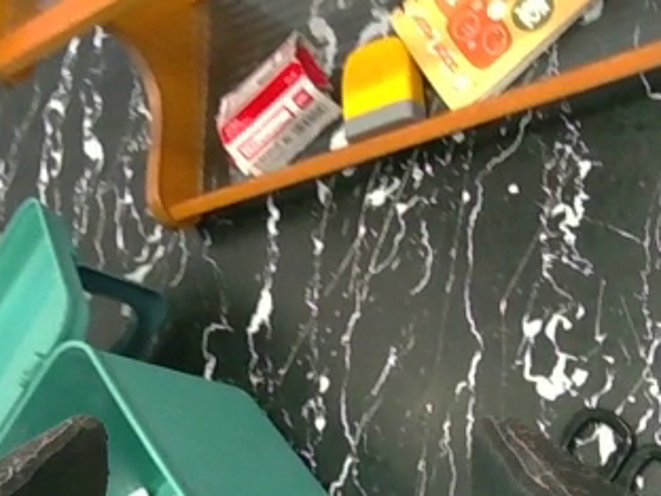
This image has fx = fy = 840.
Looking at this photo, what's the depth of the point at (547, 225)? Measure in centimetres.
40.9

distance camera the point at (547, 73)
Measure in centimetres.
43.3

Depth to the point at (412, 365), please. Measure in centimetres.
43.1

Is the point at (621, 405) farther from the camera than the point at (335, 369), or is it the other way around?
point at (335, 369)

